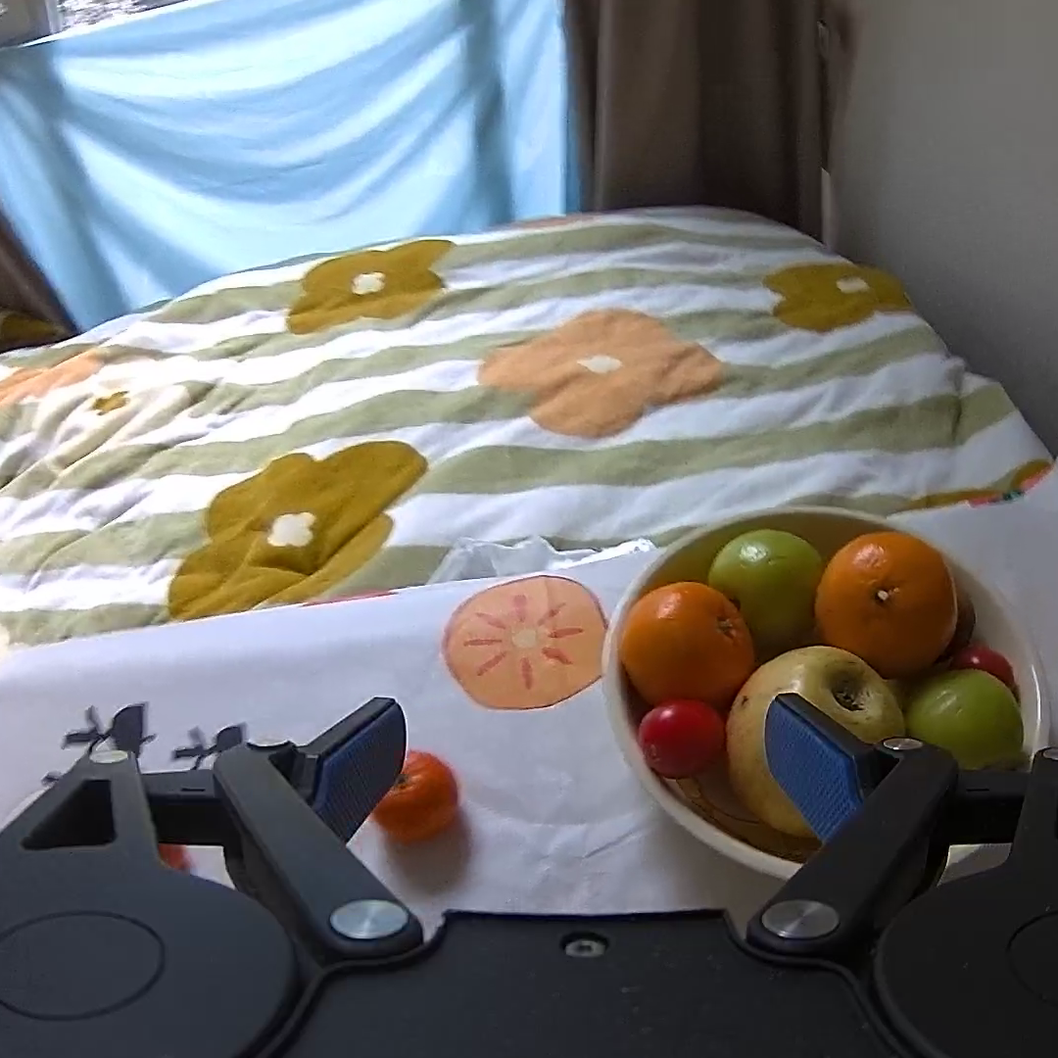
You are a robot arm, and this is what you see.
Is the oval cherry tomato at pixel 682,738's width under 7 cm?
yes
